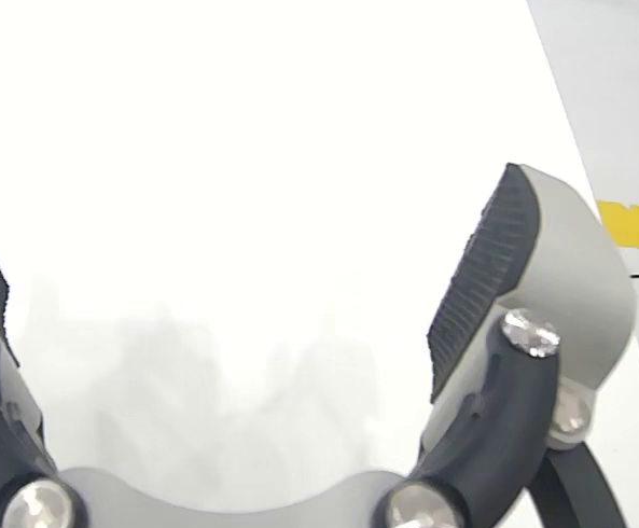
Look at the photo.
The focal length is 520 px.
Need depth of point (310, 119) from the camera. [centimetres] 23.7
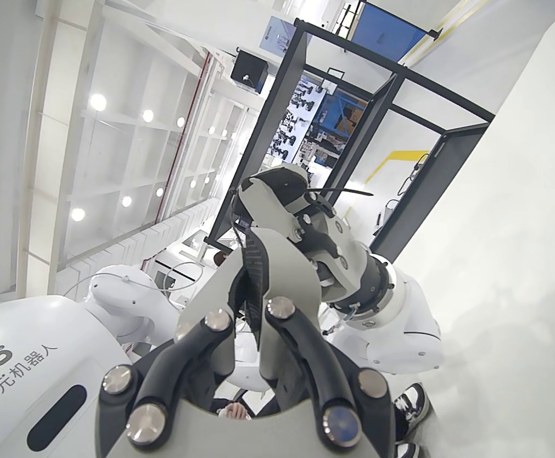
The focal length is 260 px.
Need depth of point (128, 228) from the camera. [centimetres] 420.2
